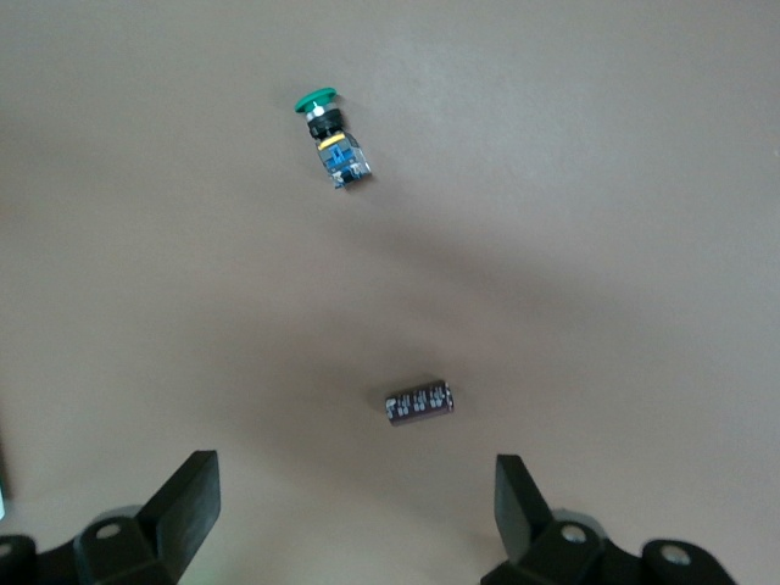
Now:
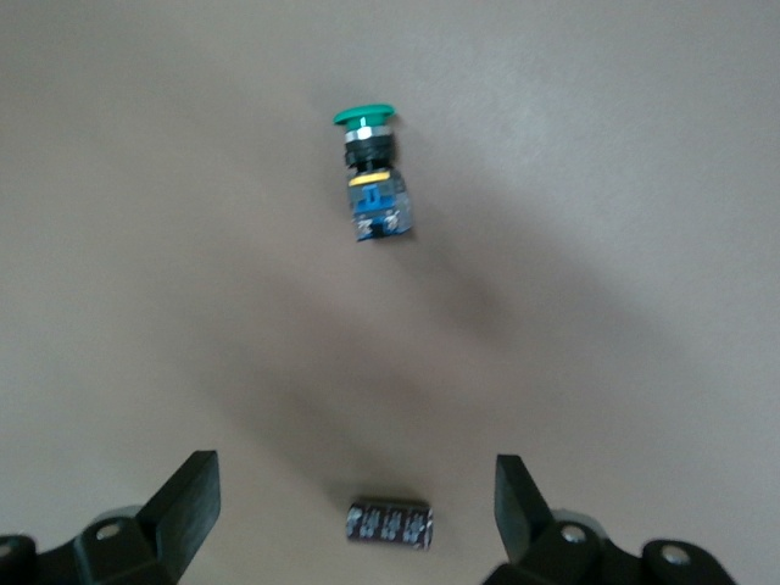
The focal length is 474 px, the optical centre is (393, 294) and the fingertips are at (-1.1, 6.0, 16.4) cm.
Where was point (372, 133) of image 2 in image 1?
[324, 110]
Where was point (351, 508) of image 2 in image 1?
[387, 400]
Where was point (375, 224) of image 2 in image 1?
[344, 172]
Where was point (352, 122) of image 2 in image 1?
[308, 106]
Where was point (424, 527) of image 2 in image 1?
[445, 395]
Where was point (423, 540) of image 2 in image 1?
[447, 403]
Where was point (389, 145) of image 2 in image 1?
[338, 116]
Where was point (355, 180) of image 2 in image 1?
[321, 145]
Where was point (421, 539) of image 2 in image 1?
[444, 403]
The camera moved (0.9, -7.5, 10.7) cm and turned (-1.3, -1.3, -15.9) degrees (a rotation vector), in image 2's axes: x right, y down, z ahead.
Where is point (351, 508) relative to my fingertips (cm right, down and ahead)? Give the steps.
Match in image 1: (387, 400)
Lens distortion: small
With the camera's turn undone = (387, 400) rotated by (1.3, 1.3, 15.9) degrees = (370, 385)
Disparity in y = 385 − 508 = -123 px
Pixels from centre = 385 − 294 = 91 px
Depth = (focal length × move down − pixels from centre × move ahead) ÷ disparity = (474 × (-7.5) − 91 × 10.7) ÷ (-123) = (-3555 − 973.7) ÷ (-123) = -4528.7 ÷ (-123) = 36.8 cm
Right of the camera ≈ -3.3 cm
Down from the camera ≈ 16.8 cm
From the fingertips = (right, down, depth) − fingertips = (-3.3, 16.8, 36.8) − (-1.1, 6.0, 16.4) = (-2.2, 10.8, 20.4) cm
Is that point where the fingertips would close? no
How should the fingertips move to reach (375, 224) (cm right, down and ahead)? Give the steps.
Match in image 1: (344, 172)
Lens distortion: small
With the camera's turn undone = (344, 172) rotated by (1.3, 1.3, 15.9) degrees = (391, 153)
Disparity in y = 153 − 224 = -71 px
Pixels from centre = 153 − 294 = -141 px
Depth = (focal length × move down − pixels from centre × move ahead) ÷ disparity = (474 × (-7.5) − (-141) × 10.7) ÷ (-71) = (-3555 − (-1508.7)) ÷ (-71) = -2046.3 ÷ (-71) = 28.8 cm
Right of the camera = (x − centre x) × depth ÷ focal length = (375 − 393) × 28.8 ÷ 474 = -1.1 cm
Down from the camera = (y − centre y) × depth ÷ focal length = (224 − 294) × 28.8 ÷ 474 = -4.3 cm
From the fingertips = (right, down, depth) − fingertips = (-1.1, -4.3, 28.8) − (-1.1, 6.0, 16.4) = (0.0, -10.3, 12.4) cm
Is that point where the fingertips would close? no
